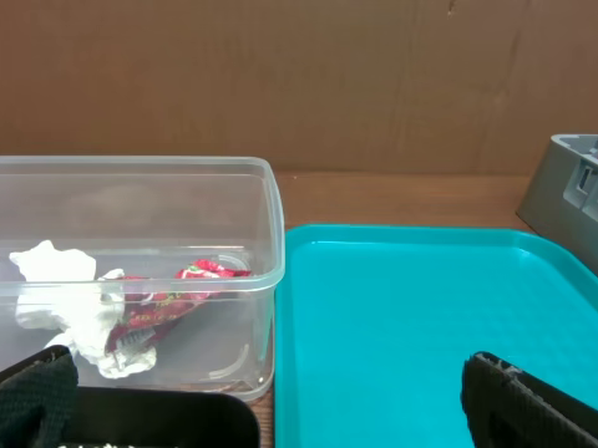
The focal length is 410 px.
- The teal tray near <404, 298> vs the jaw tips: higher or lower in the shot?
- The teal tray near <404, 298> is higher in the shot.
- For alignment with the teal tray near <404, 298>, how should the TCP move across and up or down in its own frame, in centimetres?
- You'd move 12.1 cm right and 15.1 cm down.
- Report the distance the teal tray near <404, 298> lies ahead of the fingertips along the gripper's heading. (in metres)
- The teal tray near <404, 298>: 0.233 m.
